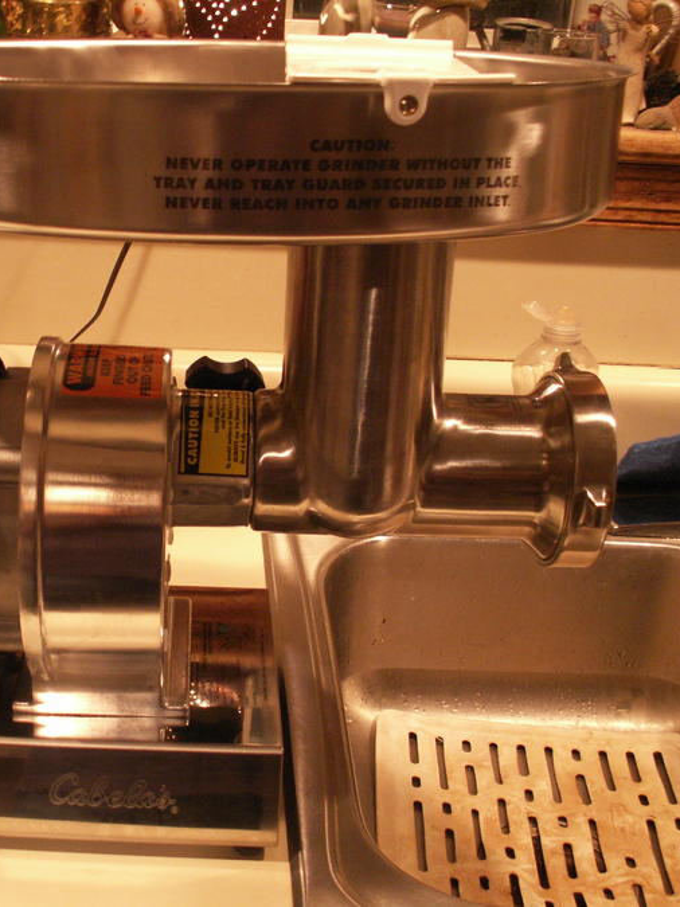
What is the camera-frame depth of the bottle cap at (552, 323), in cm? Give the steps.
Opposite edges: (526, 313), (580, 324)
Physical size across the line of sight ≈ 4.5 cm
Size in pixels = √((580 - 526)² + (324 - 313)²) = 55 px
Focal length ≈ 1220 px
Depth = focal length × physical size / size in pixels = 1220 × 4.5 / 55 = 99.8 cm
